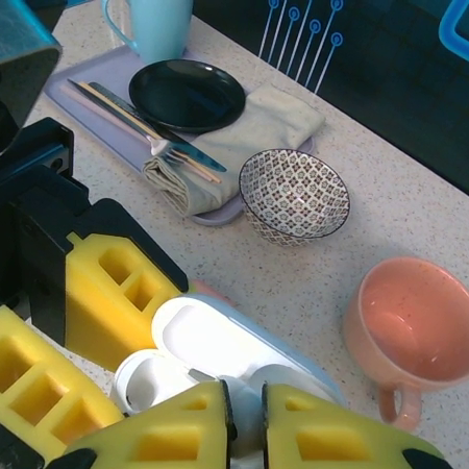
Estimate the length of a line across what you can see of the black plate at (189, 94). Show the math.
True size ≈ 14.8 cm
Edges: (130, 85), (244, 108)
Size in pixels = √((244 - 130)² + (108 - 85)²) = 116 px
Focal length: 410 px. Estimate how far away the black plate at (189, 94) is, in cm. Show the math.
Depth = focal length · true size / size in pixels = 410 · 14.8 / 116 = 52.3 cm
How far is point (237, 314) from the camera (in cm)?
11.3
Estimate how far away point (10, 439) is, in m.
0.088
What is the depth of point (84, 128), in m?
0.480
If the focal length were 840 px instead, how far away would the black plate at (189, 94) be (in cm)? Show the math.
Depth = focal length · true size / size in pixels = 840 · 14.8 / 116 = 107.2 cm
